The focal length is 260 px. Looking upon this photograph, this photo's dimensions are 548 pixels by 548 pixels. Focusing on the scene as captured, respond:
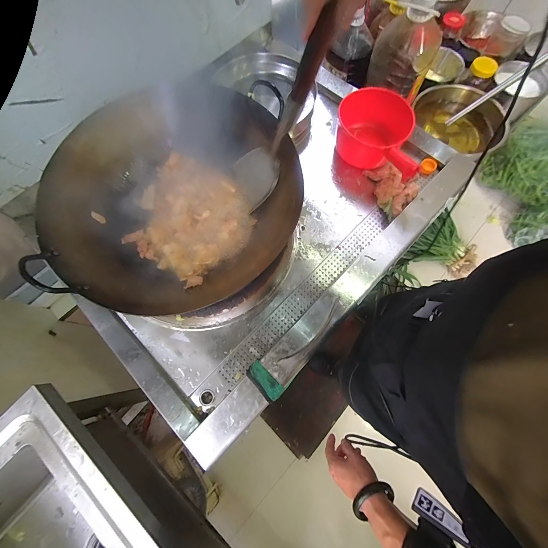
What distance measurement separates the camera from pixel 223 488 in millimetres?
1198

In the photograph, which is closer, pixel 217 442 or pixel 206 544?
pixel 217 442

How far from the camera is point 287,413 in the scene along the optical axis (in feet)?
4.144

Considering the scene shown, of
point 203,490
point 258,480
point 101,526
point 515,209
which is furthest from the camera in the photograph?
point 515,209

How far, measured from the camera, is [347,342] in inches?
48.36

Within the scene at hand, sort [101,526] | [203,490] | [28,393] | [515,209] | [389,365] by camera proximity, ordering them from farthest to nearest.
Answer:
[515,209]
[203,490]
[28,393]
[101,526]
[389,365]

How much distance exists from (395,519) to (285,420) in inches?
37.90

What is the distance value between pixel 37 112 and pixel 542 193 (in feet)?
7.000

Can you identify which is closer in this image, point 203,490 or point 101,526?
point 101,526

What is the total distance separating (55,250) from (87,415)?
0.494 metres

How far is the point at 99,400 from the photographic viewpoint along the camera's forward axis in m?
0.773

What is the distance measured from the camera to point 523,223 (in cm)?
147.9

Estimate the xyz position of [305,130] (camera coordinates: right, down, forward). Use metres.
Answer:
(0.090, -0.419, 0.760)

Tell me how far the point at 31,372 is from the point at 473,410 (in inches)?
39.38

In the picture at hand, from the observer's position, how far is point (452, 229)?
1.437m

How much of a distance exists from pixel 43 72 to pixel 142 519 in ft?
2.861

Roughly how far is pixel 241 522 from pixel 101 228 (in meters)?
1.396

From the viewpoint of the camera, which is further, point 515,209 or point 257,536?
point 515,209

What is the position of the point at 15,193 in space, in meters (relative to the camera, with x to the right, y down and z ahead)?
(-0.621, -0.192, 0.627)

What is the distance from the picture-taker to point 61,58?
0.518 meters

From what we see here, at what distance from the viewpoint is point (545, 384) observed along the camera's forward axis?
0.160 meters

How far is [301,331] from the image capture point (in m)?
0.565

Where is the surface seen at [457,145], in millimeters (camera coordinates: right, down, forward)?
(570, -398, 810)
